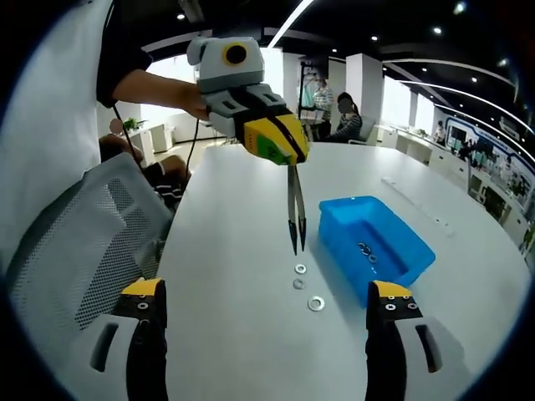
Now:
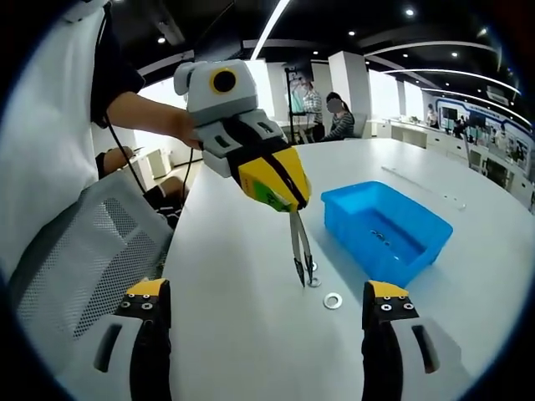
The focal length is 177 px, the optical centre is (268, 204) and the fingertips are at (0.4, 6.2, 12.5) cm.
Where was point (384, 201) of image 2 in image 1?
[377, 217]
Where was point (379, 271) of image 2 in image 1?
[361, 283]
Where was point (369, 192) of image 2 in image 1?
[364, 207]
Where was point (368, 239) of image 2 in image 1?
[355, 251]
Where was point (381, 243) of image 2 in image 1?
[367, 257]
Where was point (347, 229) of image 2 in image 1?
[338, 238]
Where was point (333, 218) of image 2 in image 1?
[326, 226]
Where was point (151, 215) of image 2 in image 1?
[152, 197]
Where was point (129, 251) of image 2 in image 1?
[128, 231]
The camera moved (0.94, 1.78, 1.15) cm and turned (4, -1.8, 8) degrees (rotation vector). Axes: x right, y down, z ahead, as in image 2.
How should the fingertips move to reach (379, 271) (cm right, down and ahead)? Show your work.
In image 1: (361, 283)
Lens distortion: too large to triangulate
Depth by eye ~ 14.7 cm
Right of the camera ~ 11.4 cm
Down from the camera ~ 6.9 cm
From the fingertips = (right, down, depth) - fingertips = (11.4, 6.9, 14.7) - (0.4, 6.2, 12.5) = (11.0, 0.7, 2.2) cm
Between the fingers? no
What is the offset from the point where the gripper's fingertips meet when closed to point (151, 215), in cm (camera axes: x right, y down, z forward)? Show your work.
In image 1: (152, 197)
Lens distortion: too large to triangulate
Depth by eye ~ 26.8 cm
Right of the camera ~ -21.0 cm
Down from the camera ~ 2.2 cm
From the fingertips = (right, down, depth) - fingertips = (-21.0, 2.2, 26.8) - (0.4, 6.2, 12.5) = (-21.4, -4.0, 14.3) cm
Between the fingers? no
